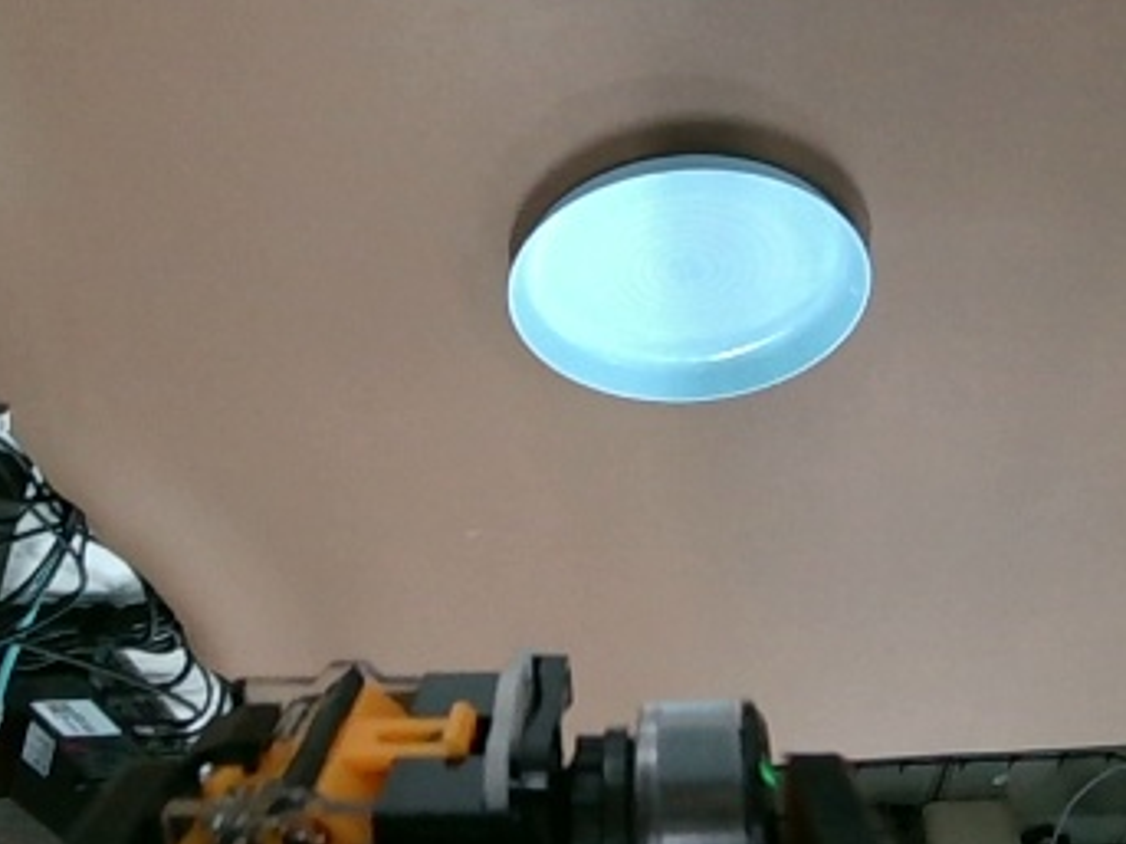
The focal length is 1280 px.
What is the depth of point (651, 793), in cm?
14.0
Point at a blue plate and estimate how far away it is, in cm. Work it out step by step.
Location: (687, 280)
Endpoints: (510, 279), (868, 279)
Size in the image = 868 − 510 = 358 px
True size ≈ 18.5 cm
Depth = focal length × true size / size in the image = 1280 × 18.5 / 358 = 66.1 cm
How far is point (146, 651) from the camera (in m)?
1.022
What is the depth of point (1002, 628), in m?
1.020
